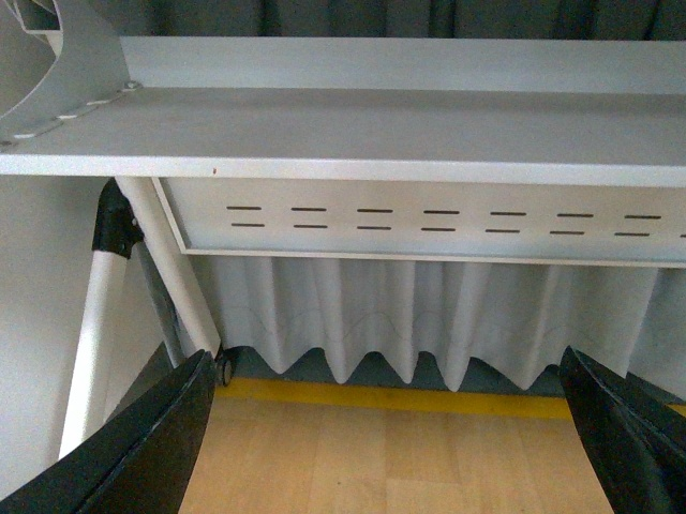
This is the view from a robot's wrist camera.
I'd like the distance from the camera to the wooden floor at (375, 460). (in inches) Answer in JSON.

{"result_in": 28.7}

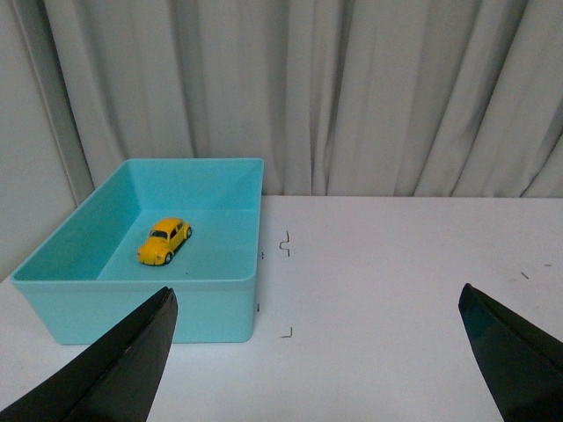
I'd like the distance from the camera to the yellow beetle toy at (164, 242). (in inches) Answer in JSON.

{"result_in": 19.6}

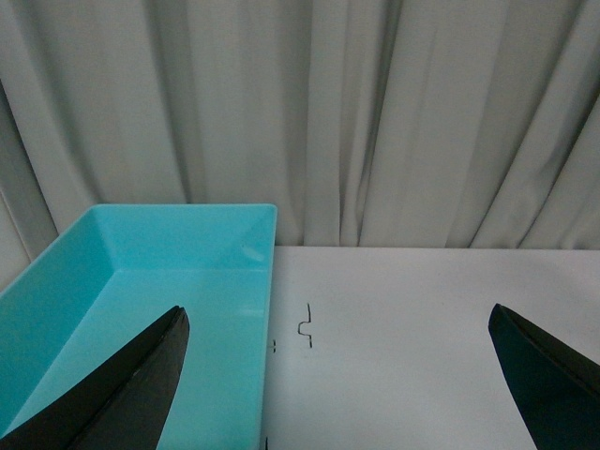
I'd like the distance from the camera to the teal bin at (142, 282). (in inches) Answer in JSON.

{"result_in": 19.7}

